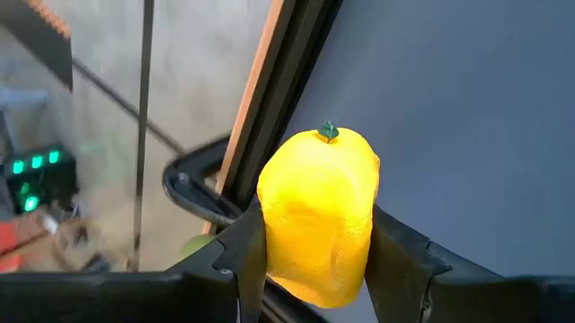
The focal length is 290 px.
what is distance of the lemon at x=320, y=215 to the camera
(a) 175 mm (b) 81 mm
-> b
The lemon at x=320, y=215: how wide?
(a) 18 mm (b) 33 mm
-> b
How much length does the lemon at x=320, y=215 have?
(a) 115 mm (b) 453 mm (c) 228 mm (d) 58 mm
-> d
